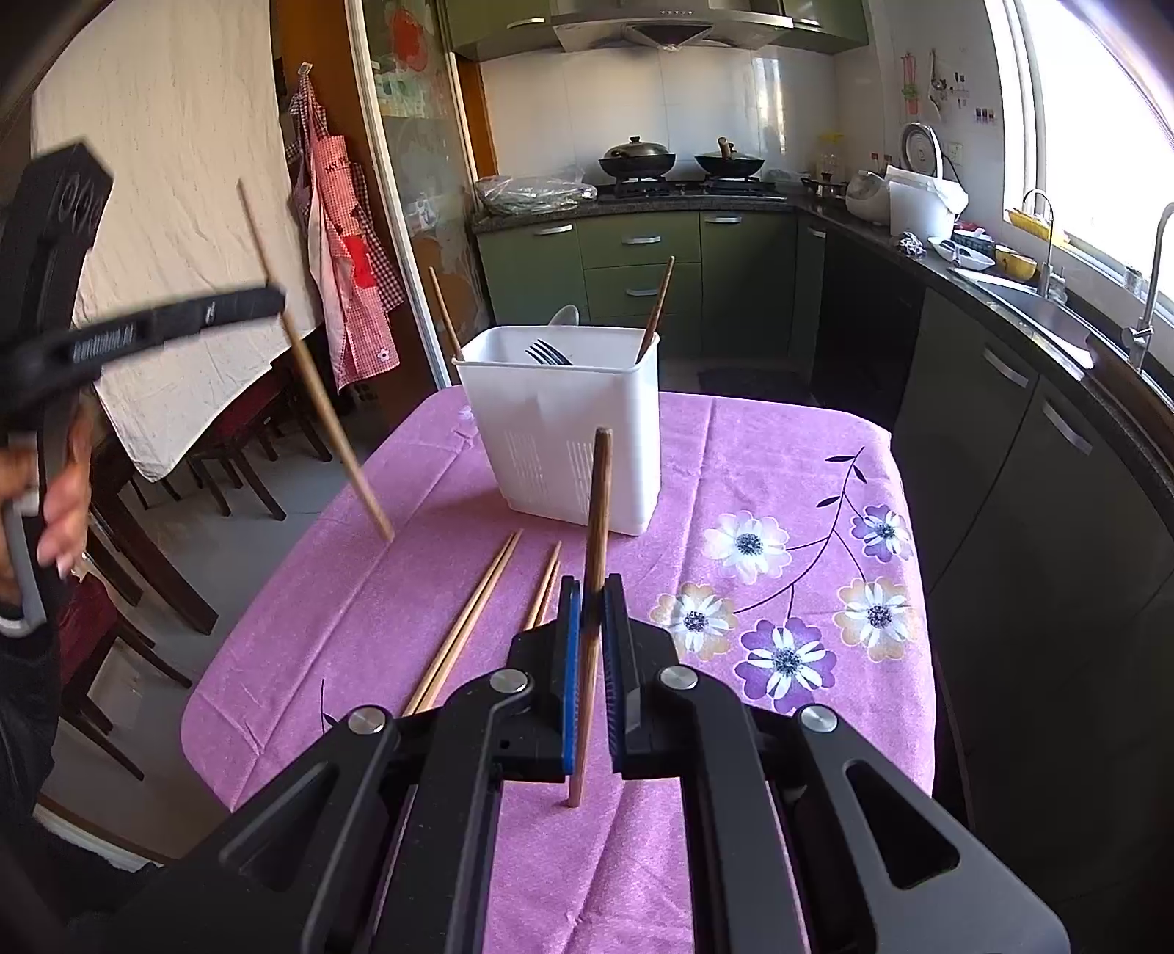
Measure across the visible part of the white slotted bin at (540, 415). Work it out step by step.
Real span ≈ 16.1 cm
Opposite edges: (556, 326), (556, 519)
Span in the image = 519 − 326 = 193 px
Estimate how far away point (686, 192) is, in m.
1.499
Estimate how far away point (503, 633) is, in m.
0.317
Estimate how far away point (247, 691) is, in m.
0.285
